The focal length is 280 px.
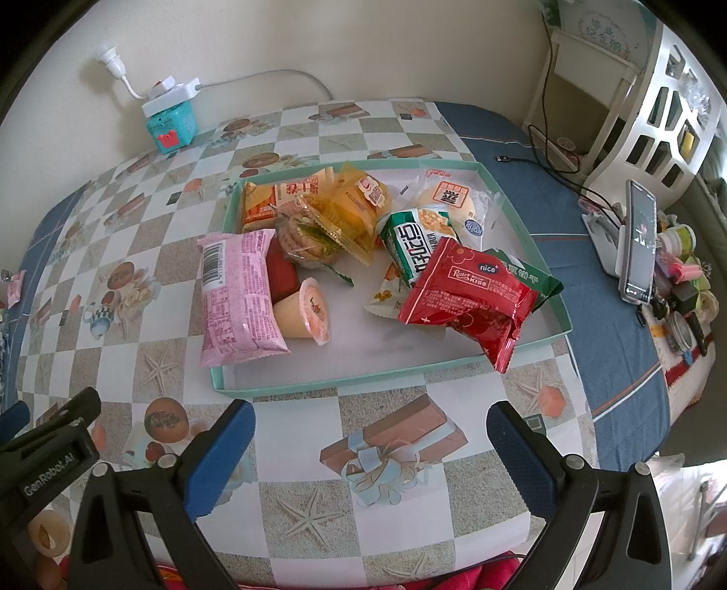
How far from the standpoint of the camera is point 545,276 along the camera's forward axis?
198 mm

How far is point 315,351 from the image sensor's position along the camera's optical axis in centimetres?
21.0

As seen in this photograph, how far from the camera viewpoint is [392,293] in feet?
0.70

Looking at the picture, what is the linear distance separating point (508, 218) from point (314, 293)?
0.731ft

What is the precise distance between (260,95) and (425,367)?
0.55m

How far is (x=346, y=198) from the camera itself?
20.4 centimetres

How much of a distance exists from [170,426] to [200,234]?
204mm

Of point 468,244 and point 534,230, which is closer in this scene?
point 468,244

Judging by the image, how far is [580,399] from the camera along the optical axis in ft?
0.64

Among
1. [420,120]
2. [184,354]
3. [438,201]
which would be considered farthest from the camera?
[420,120]

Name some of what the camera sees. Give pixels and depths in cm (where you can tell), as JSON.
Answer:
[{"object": "pink packet", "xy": [239, 291], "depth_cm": 16.3}, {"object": "red packet", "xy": [468, 300], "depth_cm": 16.6}, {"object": "stand", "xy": [610, 248]}, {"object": "shallow teal tray", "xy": [346, 382], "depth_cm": 19.3}, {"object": "white power strip", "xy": [171, 99]}, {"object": "green-and-white packet", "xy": [411, 248], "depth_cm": 19.6}]

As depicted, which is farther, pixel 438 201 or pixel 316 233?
pixel 438 201

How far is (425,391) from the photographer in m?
0.20

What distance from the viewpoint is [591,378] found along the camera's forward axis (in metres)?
0.21

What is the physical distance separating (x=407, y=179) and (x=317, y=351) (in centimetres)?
22.9

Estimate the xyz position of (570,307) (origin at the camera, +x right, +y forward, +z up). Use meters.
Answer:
(0.216, 0.241, 0.014)

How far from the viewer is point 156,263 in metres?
0.25

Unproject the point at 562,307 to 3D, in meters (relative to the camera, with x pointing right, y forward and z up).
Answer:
(0.174, 0.207, 0.012)
